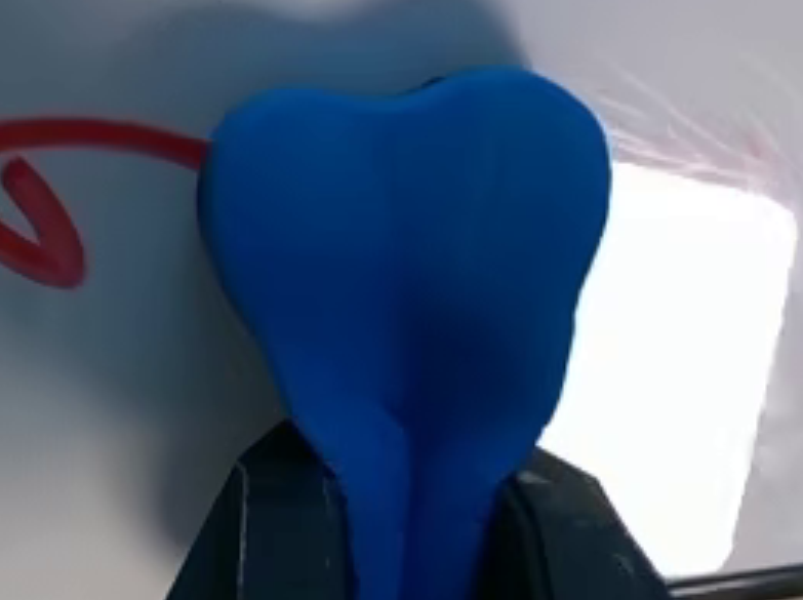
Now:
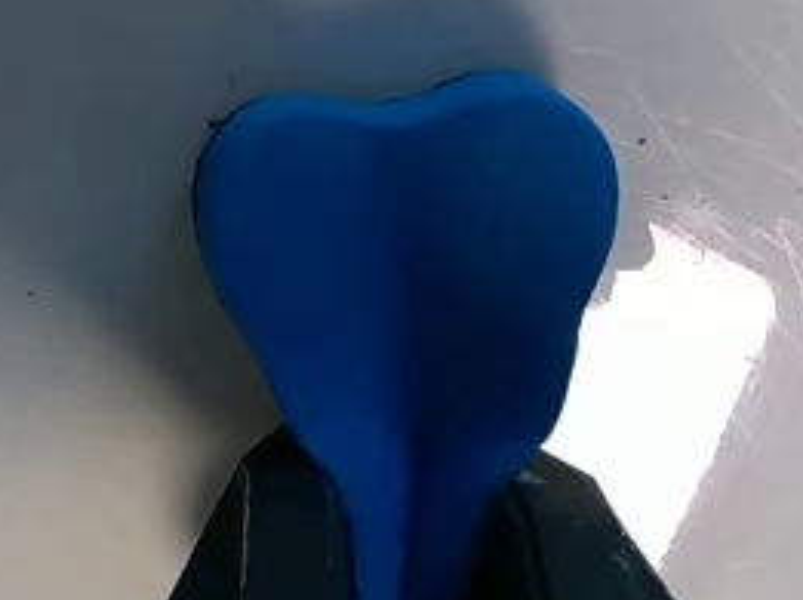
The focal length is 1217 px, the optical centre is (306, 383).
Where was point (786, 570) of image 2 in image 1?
hidden
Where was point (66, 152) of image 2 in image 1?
out of view
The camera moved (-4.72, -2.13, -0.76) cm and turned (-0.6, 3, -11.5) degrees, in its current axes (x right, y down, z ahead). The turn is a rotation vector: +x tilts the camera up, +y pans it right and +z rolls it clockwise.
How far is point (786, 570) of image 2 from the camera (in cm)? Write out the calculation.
Match in image 1: hidden, so can't triangulate
Depth by eye: about 14.5 cm
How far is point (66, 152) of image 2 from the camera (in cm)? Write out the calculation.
Match in image 1: out of view, so can't triangulate
Depth by eye: about 11.4 cm
